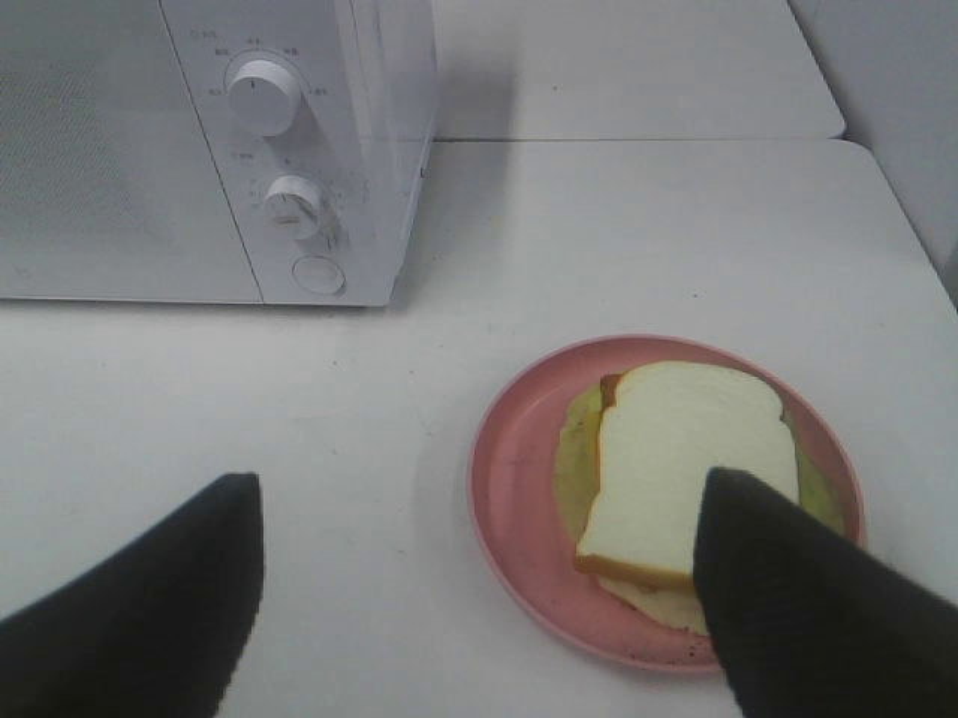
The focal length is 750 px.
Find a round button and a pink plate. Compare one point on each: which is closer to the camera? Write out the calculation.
Round button: at (318, 275), depth ≈ 51.8 cm
Pink plate: at (527, 546), depth ≈ 41.8 cm
Compare the depths: 41.8 < 51.8
Answer: pink plate
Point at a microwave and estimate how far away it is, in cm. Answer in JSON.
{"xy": [204, 150], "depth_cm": 45.2}
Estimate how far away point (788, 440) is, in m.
0.401
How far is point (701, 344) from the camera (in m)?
0.477
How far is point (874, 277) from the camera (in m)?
0.562
